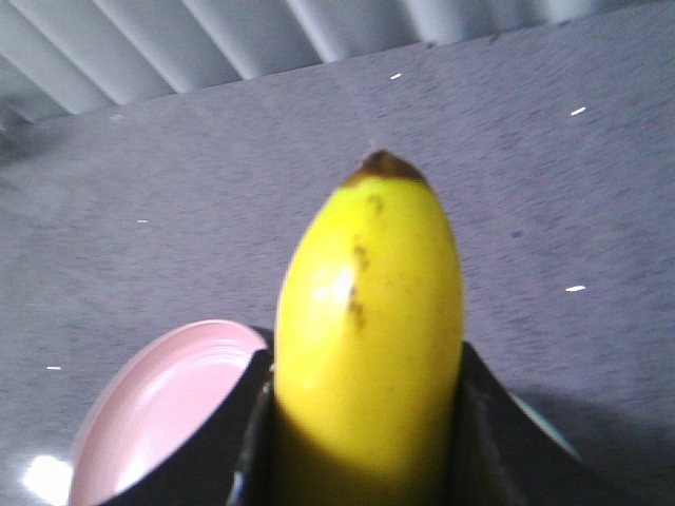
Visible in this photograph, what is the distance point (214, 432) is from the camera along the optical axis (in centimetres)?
7.7

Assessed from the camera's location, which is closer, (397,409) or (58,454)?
(397,409)

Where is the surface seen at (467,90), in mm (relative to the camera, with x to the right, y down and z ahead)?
(118, -143, 487)

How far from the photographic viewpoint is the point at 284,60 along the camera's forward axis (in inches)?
27.40

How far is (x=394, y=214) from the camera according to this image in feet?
0.282

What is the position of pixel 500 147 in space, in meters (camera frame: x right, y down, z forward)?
(0.131, -0.078, 0.428)

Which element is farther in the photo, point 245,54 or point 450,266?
point 245,54

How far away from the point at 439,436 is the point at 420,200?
0.040 meters

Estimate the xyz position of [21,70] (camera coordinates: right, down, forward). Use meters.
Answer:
(-0.564, -0.303, 0.917)

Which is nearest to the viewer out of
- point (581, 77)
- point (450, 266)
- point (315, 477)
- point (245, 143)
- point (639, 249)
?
point (315, 477)

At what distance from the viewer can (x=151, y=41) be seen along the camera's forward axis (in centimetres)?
74.9

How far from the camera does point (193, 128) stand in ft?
2.360

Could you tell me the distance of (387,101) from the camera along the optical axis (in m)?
0.537

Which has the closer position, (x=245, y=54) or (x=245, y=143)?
(x=245, y=143)

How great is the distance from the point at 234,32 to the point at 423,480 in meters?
0.700

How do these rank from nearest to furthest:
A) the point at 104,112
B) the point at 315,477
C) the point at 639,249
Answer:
the point at 315,477 → the point at 639,249 → the point at 104,112

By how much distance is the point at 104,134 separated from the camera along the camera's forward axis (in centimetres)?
86.0

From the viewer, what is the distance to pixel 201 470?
6.9cm

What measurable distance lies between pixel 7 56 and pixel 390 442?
1058 mm

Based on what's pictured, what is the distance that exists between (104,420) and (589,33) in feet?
1.737

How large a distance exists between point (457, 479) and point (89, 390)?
52.1cm

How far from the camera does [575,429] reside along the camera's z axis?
28.8 centimetres

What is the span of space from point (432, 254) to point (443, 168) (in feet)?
1.220
